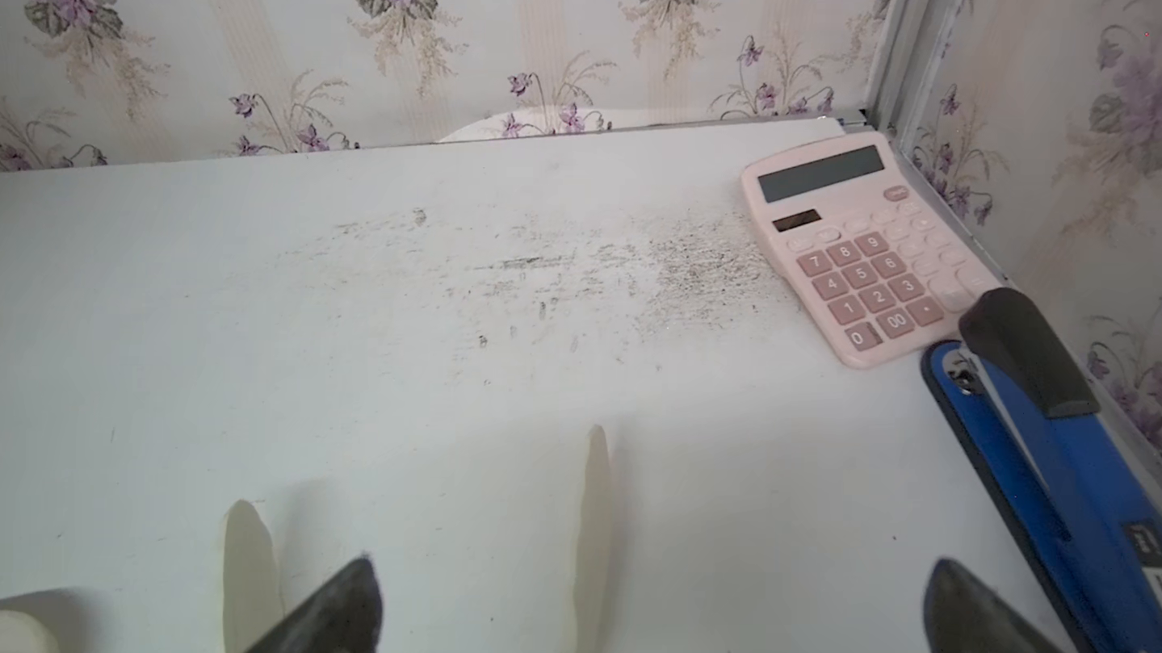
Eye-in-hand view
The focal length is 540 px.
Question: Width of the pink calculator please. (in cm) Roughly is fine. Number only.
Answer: 15

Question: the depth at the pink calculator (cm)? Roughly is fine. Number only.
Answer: 34

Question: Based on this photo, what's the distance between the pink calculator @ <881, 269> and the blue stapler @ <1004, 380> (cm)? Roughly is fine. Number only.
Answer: 10

